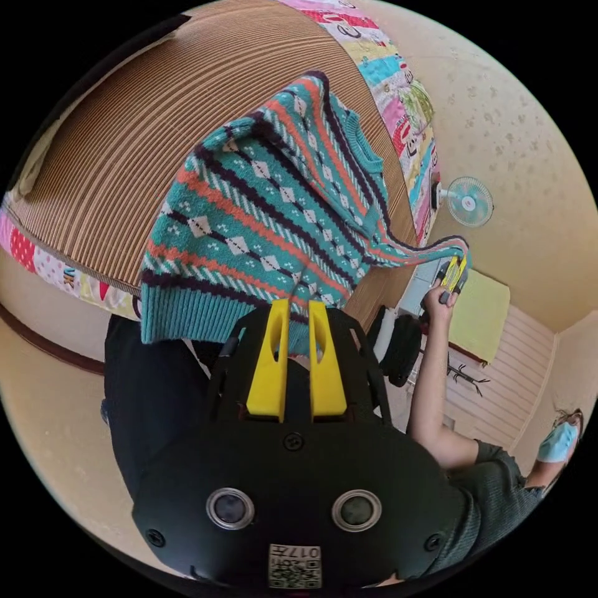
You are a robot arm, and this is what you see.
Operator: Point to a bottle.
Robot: I can't tell, because I don't see any bottle.
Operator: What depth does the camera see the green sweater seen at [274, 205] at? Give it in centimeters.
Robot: 30 centimetres
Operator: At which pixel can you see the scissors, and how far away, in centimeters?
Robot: I can't find the scissors in this picture.
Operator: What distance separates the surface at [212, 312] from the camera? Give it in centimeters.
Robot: 30 centimetres
